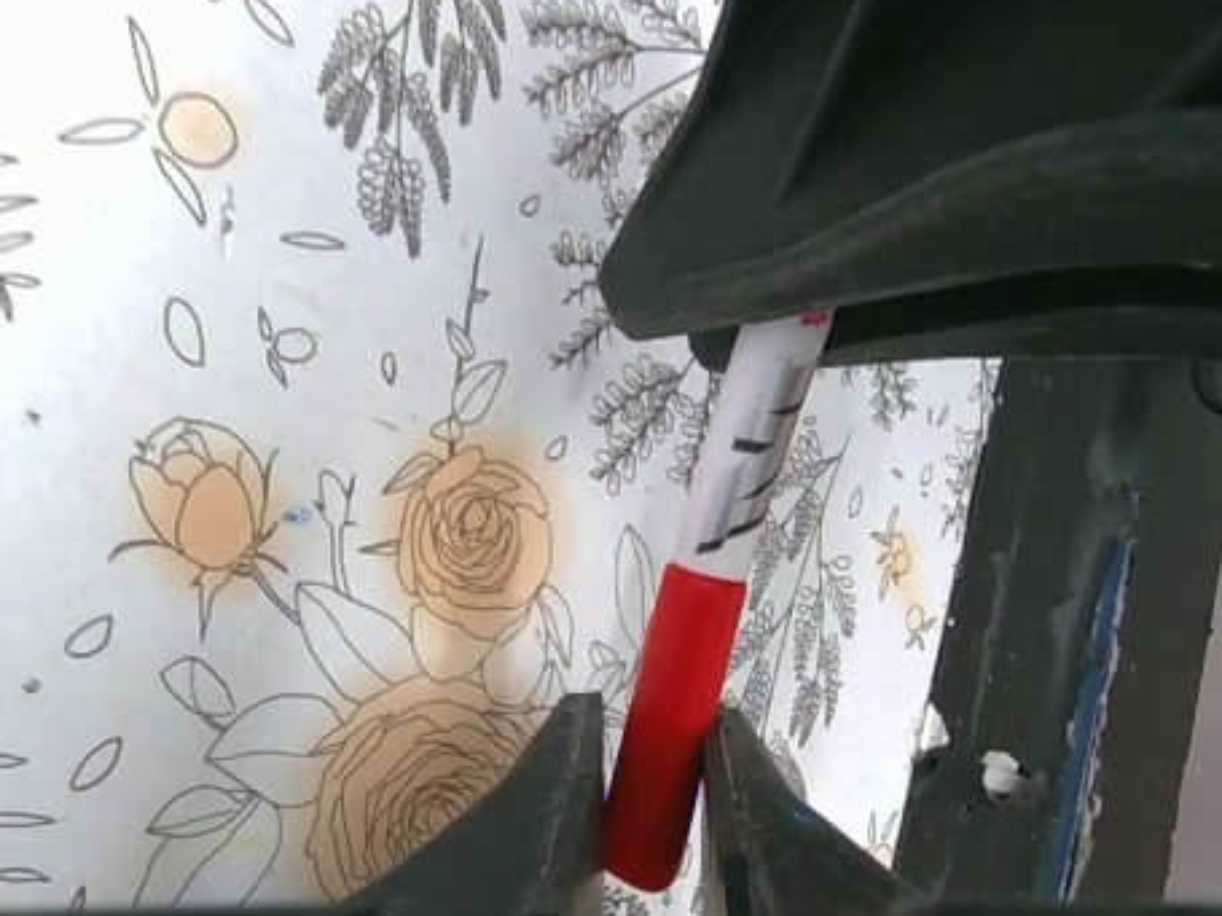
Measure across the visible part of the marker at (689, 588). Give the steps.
Real size ≈ 1.0 cm
Edge pixels: (661, 581), (741, 603)
Apparent size = √((741 − 661)² + (603 − 581)²) = 83 px
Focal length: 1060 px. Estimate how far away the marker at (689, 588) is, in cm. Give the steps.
Distance from the camera = focal length × real size ÷ apparent size = 1060 × 1.0 ÷ 83 = 12.8 cm
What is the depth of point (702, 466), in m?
0.13
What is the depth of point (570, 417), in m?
0.17
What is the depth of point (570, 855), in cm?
9.2
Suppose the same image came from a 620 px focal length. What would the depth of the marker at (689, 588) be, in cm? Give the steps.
Distance from the camera = focal length × real size ÷ apparent size = 620 × 1.0 ÷ 83 = 7.5 cm
